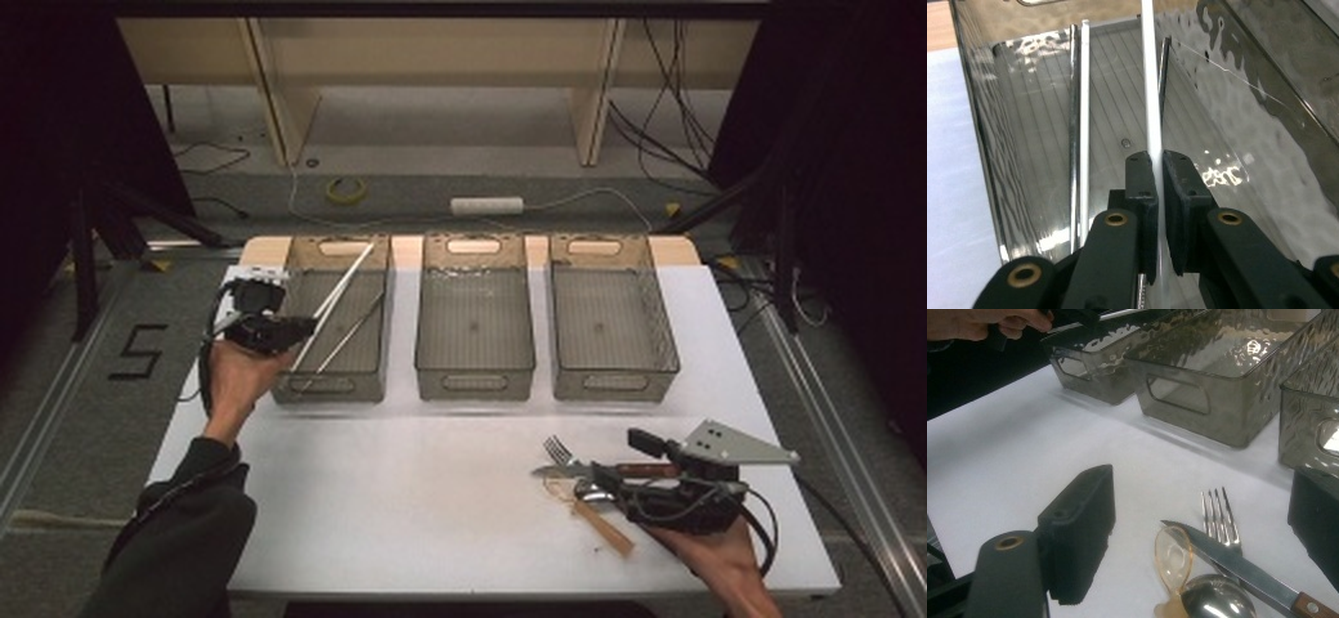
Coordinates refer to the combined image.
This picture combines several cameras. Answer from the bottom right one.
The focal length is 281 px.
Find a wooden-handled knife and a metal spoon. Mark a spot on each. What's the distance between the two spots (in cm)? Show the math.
Wooden-handled knife: at (1238, 563), depth ≈ 18.3 cm
Metal spoon: at (1213, 601), depth ≈ 16.8 cm
Offset in the image plane ≈ 2.6 cm
Depth offset = 18.3 - 16.8 = 1.5 cm
Straight-line distance = sqrt(offset in the image plane^2 + depth offset^2) = sqrt(2.6^2 + 1.5^2) = 3.0 cm
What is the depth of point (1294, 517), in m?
0.098
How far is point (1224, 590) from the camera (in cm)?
17.1
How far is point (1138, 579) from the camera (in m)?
0.195
